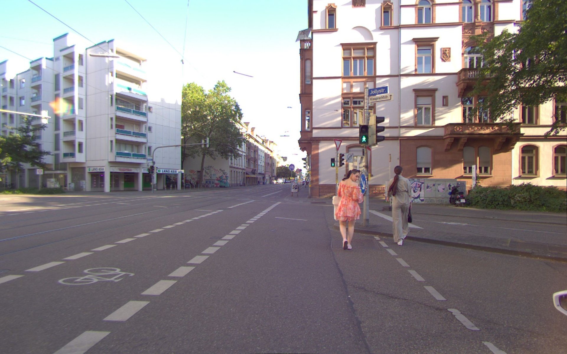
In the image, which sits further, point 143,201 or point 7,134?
point 7,134

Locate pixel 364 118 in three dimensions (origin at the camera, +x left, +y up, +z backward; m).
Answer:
(-2.34, 1.73, -8.65)

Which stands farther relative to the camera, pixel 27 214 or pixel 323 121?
pixel 323 121

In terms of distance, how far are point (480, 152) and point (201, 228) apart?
78.0 ft

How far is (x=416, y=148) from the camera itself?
2365 centimetres

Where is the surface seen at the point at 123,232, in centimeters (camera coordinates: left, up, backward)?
(435, -137, -778)

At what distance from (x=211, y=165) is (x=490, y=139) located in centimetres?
5018

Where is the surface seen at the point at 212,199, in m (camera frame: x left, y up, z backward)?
(5.03, -1.35, -19.92)

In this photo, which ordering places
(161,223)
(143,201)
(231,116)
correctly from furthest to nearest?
(231,116) > (143,201) > (161,223)

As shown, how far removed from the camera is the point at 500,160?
22.9 metres

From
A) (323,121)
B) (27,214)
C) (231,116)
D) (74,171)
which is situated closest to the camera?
(27,214)

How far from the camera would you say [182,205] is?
620 inches

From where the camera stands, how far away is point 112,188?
129 feet

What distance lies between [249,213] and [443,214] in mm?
8850

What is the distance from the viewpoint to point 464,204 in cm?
1686

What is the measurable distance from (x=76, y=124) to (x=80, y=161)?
187 inches

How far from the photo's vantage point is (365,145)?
8.47 metres

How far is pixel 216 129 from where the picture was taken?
61597mm

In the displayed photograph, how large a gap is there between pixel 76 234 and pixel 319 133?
760 inches

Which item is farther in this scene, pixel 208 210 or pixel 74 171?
pixel 74 171

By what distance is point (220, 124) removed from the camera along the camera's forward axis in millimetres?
51511

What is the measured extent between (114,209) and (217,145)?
39.0 meters

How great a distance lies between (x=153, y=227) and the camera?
27.5 ft
